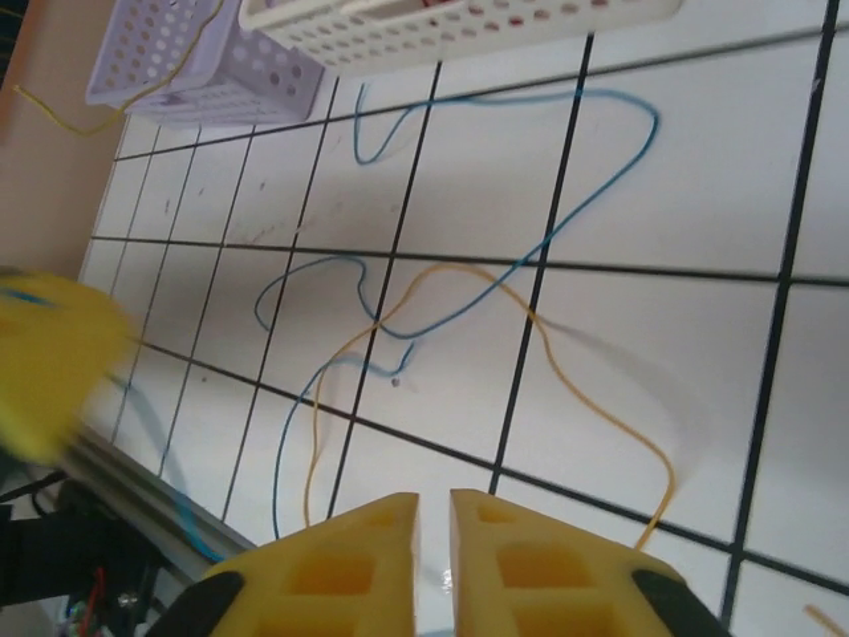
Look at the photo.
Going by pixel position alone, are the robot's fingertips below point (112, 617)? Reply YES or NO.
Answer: NO.
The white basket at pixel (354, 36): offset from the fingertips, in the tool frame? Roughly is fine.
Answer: 5 centimetres to the left, then 9 centimetres up, then 29 centimetres forward.
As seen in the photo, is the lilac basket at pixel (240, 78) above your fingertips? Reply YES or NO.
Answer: YES.
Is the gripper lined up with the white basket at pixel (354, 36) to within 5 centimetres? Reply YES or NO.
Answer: NO.
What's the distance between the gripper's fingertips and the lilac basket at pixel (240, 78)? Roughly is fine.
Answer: 35 centimetres.
